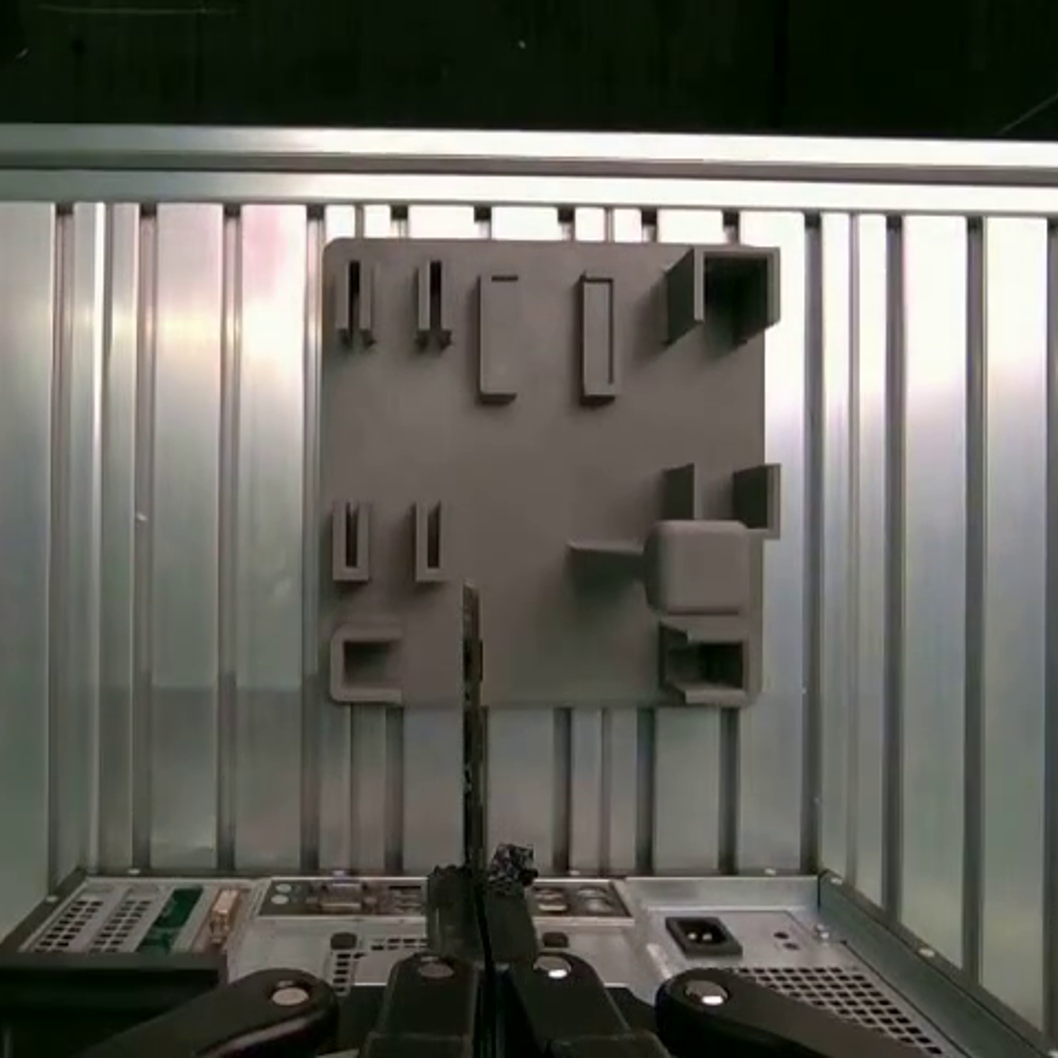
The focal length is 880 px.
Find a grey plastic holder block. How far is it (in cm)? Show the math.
Position in the image: (521, 430)
Edge pixels: (546, 243), (546, 706)
Size in pixels = 706 − 243 = 463 px
Real size ≈ 21.6 cm
Depth = focal length × real size ÷ size in pixels = 880 × 21.6 ÷ 463 = 41.1 cm
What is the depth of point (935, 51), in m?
1.264
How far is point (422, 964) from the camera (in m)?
0.116
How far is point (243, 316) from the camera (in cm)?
41.1
